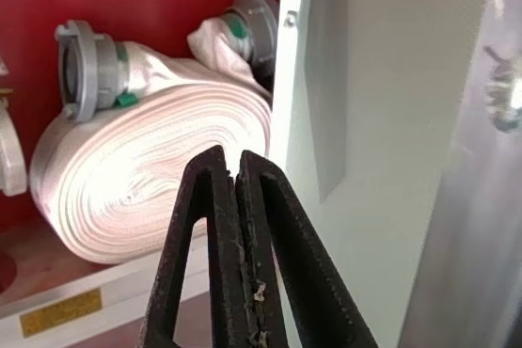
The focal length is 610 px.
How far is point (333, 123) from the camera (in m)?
0.645
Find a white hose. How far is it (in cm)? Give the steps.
Position in the image: (109, 162)
Edge pixels: (52, 226), (239, 58)
Apparent size = √((239 - 52)² + (226 - 58)²) = 251 px
Physical size ≈ 29.9 cm
Depth = focal length · physical size / apparent size = 610 · 29.9 / 251 = 72.7 cm
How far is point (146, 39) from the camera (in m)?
0.775
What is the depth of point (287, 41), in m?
0.655
